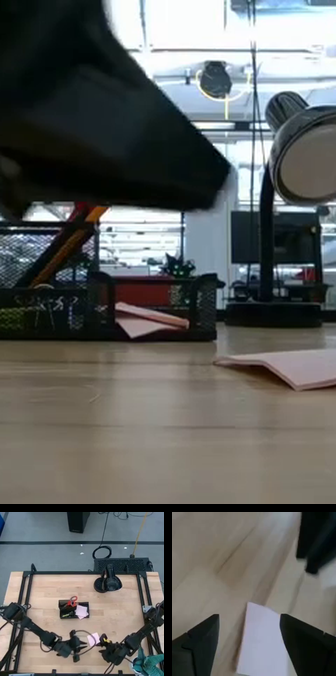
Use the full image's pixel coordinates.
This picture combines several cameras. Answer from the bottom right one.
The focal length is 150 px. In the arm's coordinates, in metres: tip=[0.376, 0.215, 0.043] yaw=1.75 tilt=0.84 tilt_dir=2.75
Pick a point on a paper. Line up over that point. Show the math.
Paper: pixel (259, 639)
Going straight down, the gripper lands at: (219, 626)
Error right in the image: about 0.053 m
Error up in the image: about -0.013 m
Image right, in the arm's axes = (cos(yaw), sin(yaw)) = (cos(1.75), sin(1.75)) = (-0.178, 0.984)
Image up, in the arm's axes = (-sin(yaw), cos(yaw)) = (-0.984, -0.178)
Move = error right * image right + error up * image up = 0.053 * (-0.178, 0.984) + (-0.013) * (-0.984, -0.178) = (0.003, 0.054) m
Goal = tip + move = (0.376, 0.215) + (0.003, 0.054) = (0.379, 0.269) m
Length of the move = sqrt(0.003^2 + 0.054^2) = 0.054 m
Lined up before moving (within 0.02 m)? 0.054 >= 0.02, so no
